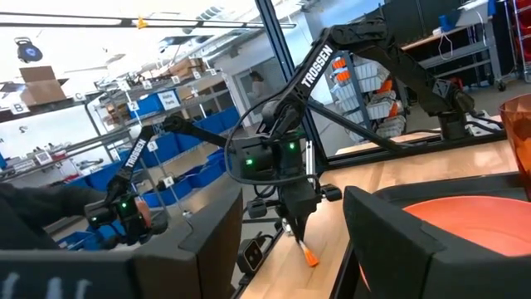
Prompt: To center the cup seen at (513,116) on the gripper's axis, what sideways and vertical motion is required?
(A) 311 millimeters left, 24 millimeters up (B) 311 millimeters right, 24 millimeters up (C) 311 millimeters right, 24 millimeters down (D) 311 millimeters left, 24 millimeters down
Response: (C)

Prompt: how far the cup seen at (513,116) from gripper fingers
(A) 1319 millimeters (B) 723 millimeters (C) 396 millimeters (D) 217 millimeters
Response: (C)

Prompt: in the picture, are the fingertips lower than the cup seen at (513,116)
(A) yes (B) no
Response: (A)

